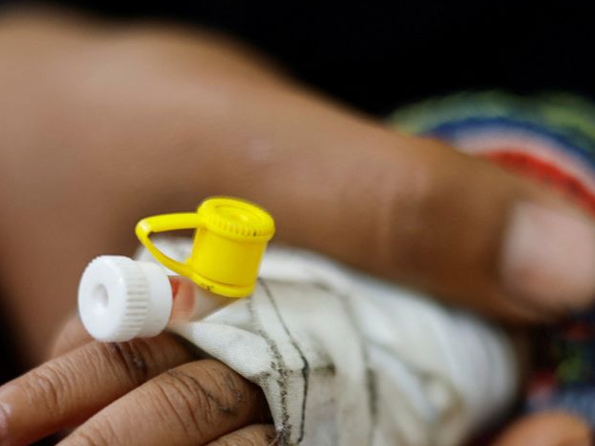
1. Estimate the true distance between the white luer cap at x=124, y=299 and the yellow cannula cap at x=216, y=244. No need to be exact.
Approximately 14mm.
2. Pixel x=449, y=278 vs the yellow cannula cap at x=216, y=244, which is nearer the lens?
The yellow cannula cap at x=216, y=244.
3. Pixel x=451, y=204 nearer to the lens than the white luer cap at x=124, y=299? Write 1 for yes and 0 for no.
0
4. how far pixel x=451, y=204 from pixel x=101, y=91
No need to be exact.
Approximately 63mm.
